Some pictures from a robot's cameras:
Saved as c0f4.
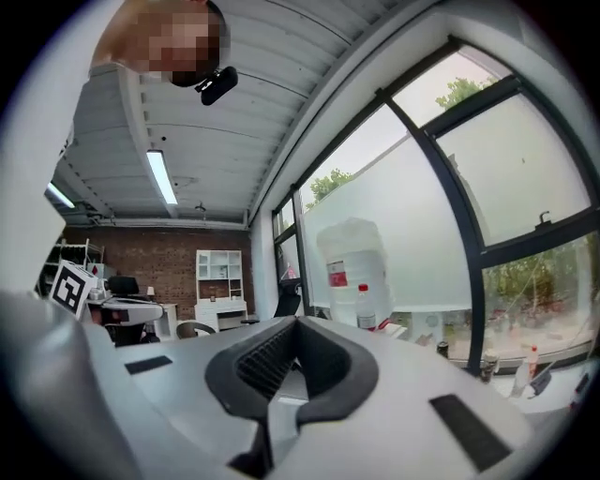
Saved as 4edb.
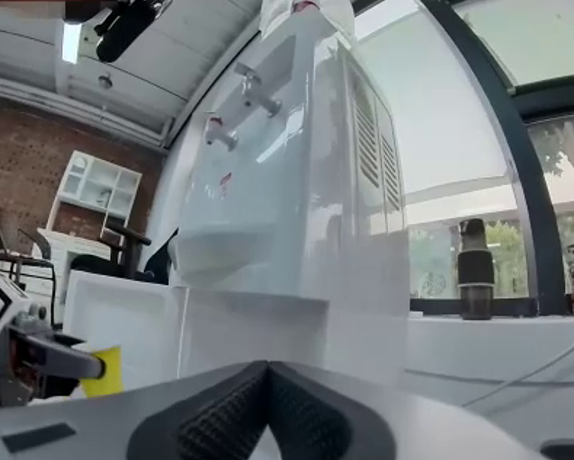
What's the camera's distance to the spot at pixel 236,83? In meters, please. Roughly 0.36m.
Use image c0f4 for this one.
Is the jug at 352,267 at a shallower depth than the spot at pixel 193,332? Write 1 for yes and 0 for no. 1
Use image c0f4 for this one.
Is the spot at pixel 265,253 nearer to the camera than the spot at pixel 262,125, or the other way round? The spot at pixel 262,125.
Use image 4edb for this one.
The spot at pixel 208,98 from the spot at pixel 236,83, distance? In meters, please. Roughly 2.59m.
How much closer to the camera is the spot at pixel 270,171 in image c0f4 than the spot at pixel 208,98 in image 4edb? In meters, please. 0.41m.
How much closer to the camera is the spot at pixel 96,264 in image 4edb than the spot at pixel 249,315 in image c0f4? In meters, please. 2.25m.
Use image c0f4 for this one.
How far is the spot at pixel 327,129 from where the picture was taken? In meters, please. Roughly 1.27m.
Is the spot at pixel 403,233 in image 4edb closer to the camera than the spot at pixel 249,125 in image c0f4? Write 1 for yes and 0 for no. 1
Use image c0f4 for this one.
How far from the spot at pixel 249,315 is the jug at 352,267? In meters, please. Roughly 3.39m.
